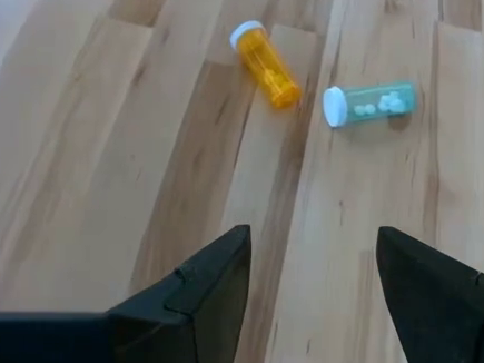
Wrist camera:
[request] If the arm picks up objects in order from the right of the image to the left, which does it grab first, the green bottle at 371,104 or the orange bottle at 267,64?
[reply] the green bottle
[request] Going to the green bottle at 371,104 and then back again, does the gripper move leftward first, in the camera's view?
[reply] no
